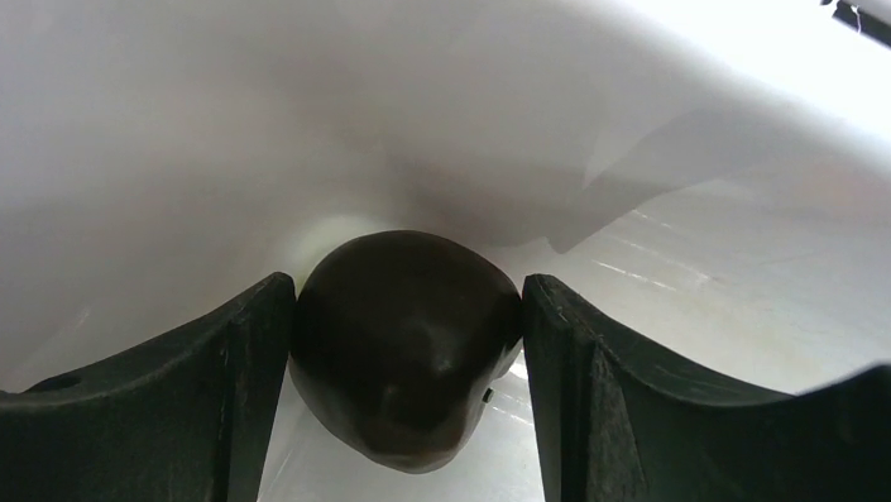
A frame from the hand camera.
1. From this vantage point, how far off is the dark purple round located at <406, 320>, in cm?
Its depth is about 13.0 cm.
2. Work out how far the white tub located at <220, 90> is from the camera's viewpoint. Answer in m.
0.185 m, roughly.
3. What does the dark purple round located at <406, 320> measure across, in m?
0.054 m
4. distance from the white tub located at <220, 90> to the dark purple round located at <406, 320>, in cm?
Roughly 11.0 cm in a straight line.
